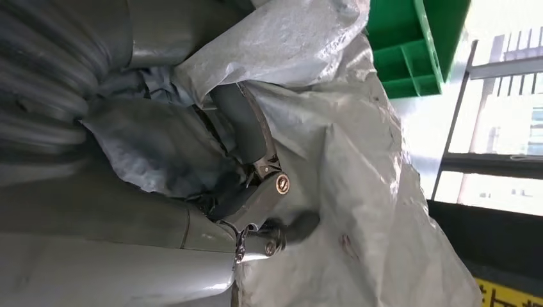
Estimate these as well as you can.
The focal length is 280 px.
Prompt: what depth is the spot at (486, 279) at
Answer in cm. Roughly is fine.
Response: about 17 cm

Prompt: Range to the spot at (469, 218)? Answer in cm. Roughly is fine.
Response: about 19 cm

Prompt: Distance from camera to the spot at (503, 219): does it exceed 40 cm? Return a boolean.
Response: false

Prompt: Has the spot at (498, 214) got more than 7.6 cm of space between it and the camera? Return a boolean.
Response: true

Prompt: What is the direct line distance between the spot at (498, 214) and the spot at (485, 222)? Answer in cm. Roughly is fine.
Response: about 1 cm

